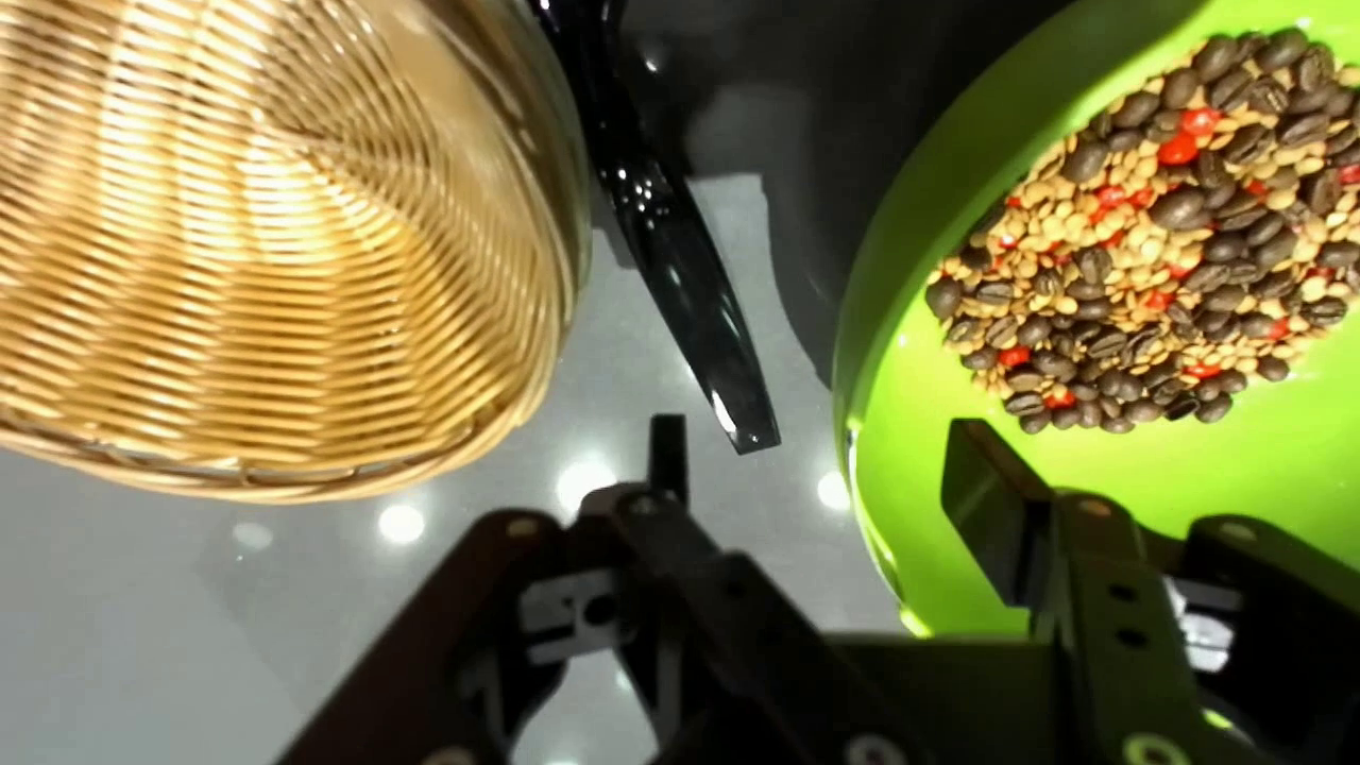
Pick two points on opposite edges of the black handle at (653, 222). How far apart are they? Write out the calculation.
True size ≈ 2.2 cm
Edges: (623, 234), (696, 206)
Apparent size = √((696 - 623)² + (234 - 206)²) = 78 px
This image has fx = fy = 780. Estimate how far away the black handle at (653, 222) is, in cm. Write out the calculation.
Distance = focal length × true size / apparent size = 780 × 2.2 / 78 = 22.0 cm
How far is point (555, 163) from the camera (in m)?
0.160
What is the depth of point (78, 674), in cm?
38.5
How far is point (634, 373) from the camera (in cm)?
26.4
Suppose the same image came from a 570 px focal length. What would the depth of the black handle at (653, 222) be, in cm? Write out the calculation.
Distance = focal length × true size / apparent size = 570 × 2.2 / 78 = 16.1 cm
